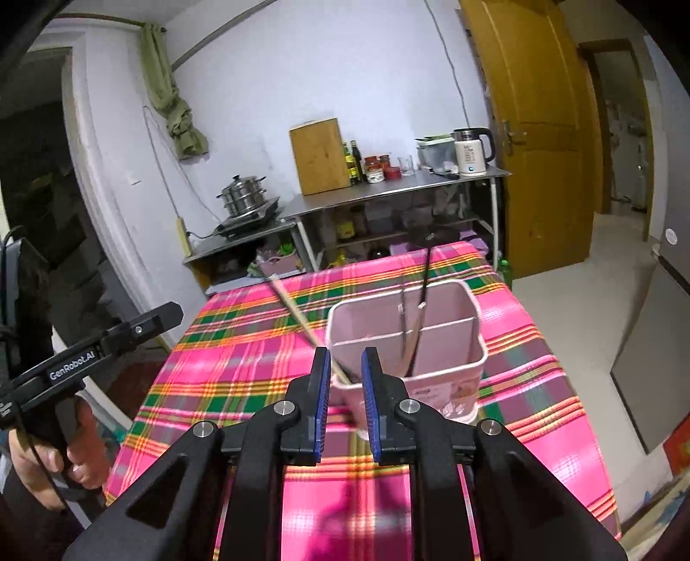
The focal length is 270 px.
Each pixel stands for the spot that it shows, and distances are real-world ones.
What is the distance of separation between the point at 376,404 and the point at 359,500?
231 millimetres

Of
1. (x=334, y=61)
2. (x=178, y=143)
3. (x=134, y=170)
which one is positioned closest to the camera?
(x=134, y=170)

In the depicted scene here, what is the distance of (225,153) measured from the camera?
147.8cm

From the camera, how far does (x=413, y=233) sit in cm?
150.8

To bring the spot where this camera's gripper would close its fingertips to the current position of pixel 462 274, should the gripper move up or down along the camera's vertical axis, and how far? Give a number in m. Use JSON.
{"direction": "up", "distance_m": 0.069}

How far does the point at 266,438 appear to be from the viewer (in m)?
0.064

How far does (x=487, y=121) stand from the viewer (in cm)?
127.0

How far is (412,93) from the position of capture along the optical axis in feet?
4.054

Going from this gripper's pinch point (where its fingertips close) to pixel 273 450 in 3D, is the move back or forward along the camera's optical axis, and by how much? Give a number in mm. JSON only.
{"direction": "back", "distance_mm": 69}

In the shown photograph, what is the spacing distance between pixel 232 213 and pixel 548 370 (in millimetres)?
1539

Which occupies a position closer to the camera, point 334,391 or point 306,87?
point 334,391

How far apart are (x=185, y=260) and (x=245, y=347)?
3.776 feet

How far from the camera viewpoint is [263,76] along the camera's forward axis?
3.937ft

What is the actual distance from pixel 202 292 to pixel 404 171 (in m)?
1.430

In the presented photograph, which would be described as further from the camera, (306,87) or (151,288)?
(306,87)

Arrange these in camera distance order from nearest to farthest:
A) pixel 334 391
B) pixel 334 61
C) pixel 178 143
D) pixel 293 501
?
pixel 293 501 < pixel 334 391 < pixel 334 61 < pixel 178 143

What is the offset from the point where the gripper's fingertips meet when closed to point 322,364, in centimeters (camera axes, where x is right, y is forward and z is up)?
(-1.0, -2.1, 0.6)

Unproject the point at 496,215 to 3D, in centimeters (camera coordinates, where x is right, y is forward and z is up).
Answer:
(79.6, 117.9, 39.2)

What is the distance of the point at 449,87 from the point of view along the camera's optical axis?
46.56 inches

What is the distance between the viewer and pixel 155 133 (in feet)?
3.610

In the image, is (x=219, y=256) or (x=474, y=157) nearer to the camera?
(x=474, y=157)

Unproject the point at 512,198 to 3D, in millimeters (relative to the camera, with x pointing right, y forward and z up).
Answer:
(933, 1184, 505)

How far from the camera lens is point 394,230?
1578 millimetres

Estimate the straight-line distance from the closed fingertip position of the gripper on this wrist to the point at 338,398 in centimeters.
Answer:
24.7

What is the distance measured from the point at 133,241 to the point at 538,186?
2.198m

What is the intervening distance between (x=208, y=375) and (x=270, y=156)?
1482 mm

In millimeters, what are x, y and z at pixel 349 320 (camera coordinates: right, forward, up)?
(7, 304, -35)
